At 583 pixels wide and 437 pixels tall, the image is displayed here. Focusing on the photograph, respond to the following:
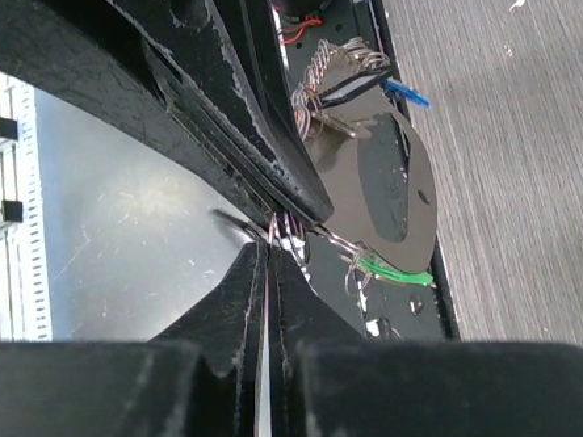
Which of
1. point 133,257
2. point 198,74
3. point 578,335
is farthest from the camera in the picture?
point 133,257

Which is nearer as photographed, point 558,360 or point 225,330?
point 558,360

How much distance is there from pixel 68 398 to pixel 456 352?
2.5cm

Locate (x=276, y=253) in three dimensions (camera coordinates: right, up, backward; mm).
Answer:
(-4, -9, -133)

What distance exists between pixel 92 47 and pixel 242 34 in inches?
1.90

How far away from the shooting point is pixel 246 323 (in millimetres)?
87

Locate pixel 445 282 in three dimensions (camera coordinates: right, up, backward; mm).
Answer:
(115, -48, -391)

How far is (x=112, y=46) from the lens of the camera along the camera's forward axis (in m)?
0.108

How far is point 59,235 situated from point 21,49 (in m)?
0.572

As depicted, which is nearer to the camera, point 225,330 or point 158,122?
point 225,330

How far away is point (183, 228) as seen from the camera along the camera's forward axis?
519mm

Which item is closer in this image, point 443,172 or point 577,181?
point 577,181

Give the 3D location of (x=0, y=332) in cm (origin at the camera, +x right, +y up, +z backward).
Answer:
(-38.5, -15.1, -67.1)

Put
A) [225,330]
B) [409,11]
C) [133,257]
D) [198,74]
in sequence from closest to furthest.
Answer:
[225,330] < [198,74] < [409,11] < [133,257]

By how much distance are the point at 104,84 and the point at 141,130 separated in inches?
0.62

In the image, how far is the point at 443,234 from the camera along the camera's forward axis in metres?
0.393

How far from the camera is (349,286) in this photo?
16.80 inches

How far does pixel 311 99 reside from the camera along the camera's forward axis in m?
0.205

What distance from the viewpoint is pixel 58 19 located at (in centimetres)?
9.5

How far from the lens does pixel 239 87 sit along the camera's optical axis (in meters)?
0.122

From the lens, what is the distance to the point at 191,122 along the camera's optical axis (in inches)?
5.01

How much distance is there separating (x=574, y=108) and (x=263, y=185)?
0.978 feet

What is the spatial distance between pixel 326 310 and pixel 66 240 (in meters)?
0.587
